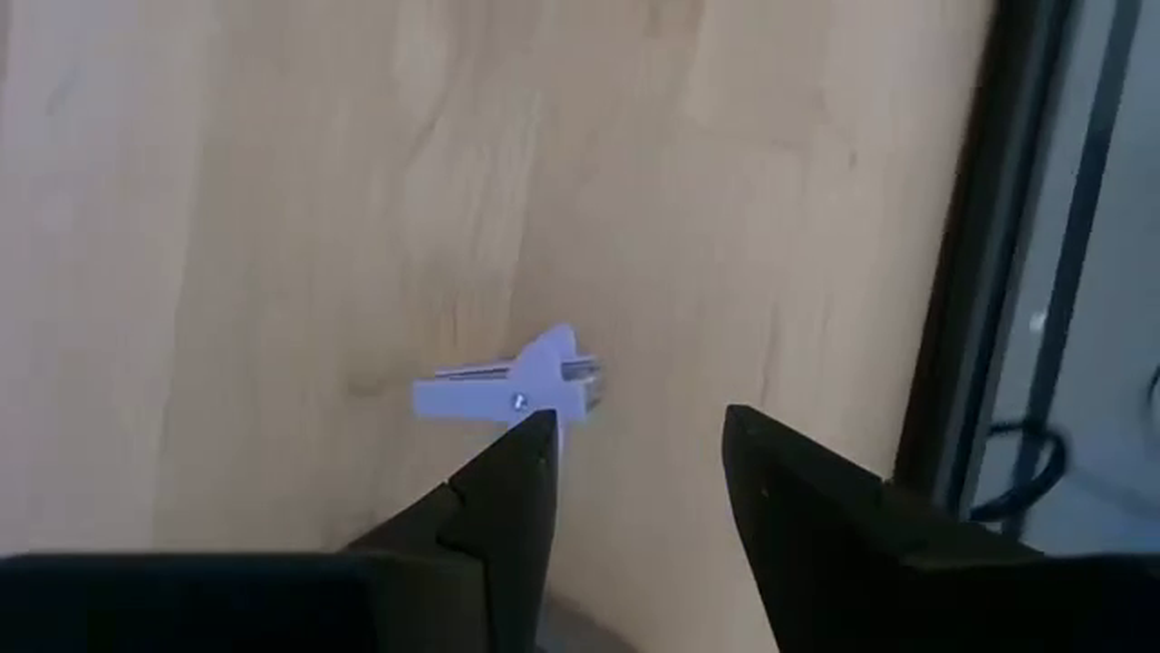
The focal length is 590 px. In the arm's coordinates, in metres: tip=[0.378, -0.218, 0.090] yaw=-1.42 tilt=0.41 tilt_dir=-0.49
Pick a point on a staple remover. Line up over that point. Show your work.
Staple remover: at (513, 387)
Spot straight below the gripper: (582, 398)
Gap right in the picture ~ -0.016 m
Gap up in the picture ~ 0.001 m
Picture right, in the arm's axes = (cos(yaw), sin(yaw)) = (cos(-1.42), sin(-1.42)) = (0.150, -0.989)
Picture up, in the arm's axes = (-sin(yaw), cos(yaw)) = (0.989, 0.150)
Move = gap right * picture right + gap up * picture up = -0.016 * (0.150, -0.989) + 0.001 * (0.989, 0.150) = (-0.001, 0.016) m
Target = tip + move = (0.378, -0.218) + (-0.001, 0.016) = (0.377, -0.202) m
Length of the move = sqrt((-0.001)**2 + 0.016**2) = 0.016 m
Lined up already (within 0.02 m)? 0.016 < 0.02, so yes
